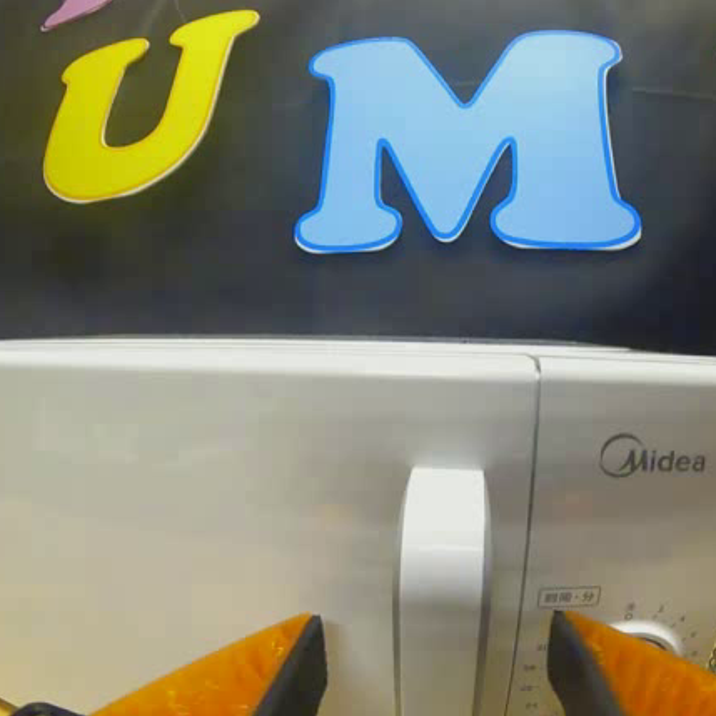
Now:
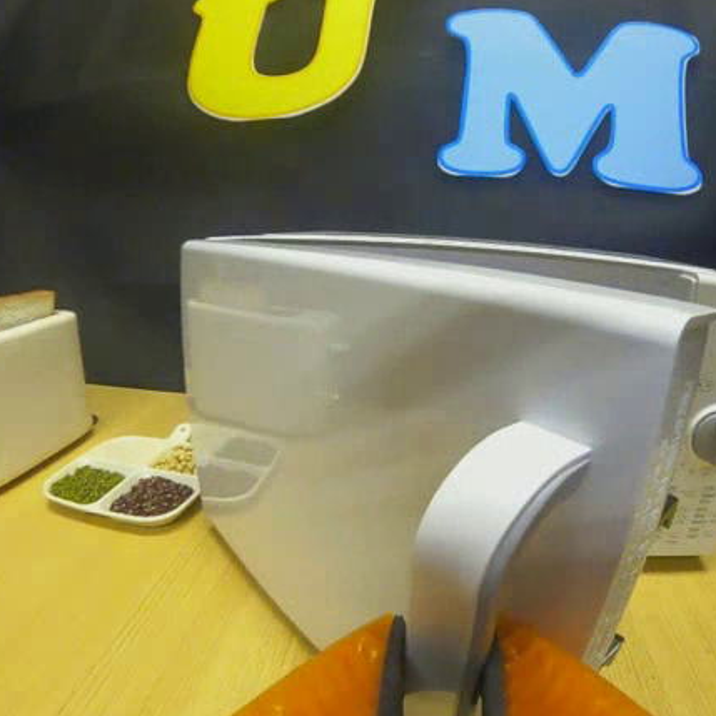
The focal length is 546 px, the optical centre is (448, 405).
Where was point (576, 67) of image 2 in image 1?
[464, 96]
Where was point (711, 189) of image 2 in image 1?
[655, 238]
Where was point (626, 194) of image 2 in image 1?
[540, 257]
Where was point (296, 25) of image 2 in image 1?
[149, 86]
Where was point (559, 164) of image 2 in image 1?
[446, 225]
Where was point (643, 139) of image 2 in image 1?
[557, 179]
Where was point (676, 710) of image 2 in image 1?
out of view
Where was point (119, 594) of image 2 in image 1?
out of view
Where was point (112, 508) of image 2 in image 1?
out of view
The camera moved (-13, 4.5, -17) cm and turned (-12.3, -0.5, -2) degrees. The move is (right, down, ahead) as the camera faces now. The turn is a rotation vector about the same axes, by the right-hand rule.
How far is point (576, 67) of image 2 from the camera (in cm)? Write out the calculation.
In image 1: (464, 96)
Lens distortion: too large to triangulate
Estimated depth ~ 55.9 cm
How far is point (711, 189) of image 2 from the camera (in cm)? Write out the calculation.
In image 1: (655, 238)
Lens distortion: too large to triangulate
Estimated depth ~ 59.6 cm
